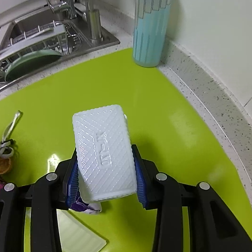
<question>How much jaw opening does the white ribbed box at (103, 149) require?</question>
<answer>1.5 inches</answer>
<question>Could you work out the distance between the green mat at (188, 142) and the blue-capped bottle at (151, 22)?</question>
<answer>8.1 inches</answer>
<question>Of the white ribbed box at (103, 149) and the blue-capped bottle at (151, 22), which has the smaller depth?</question>
<answer>The white ribbed box</answer>
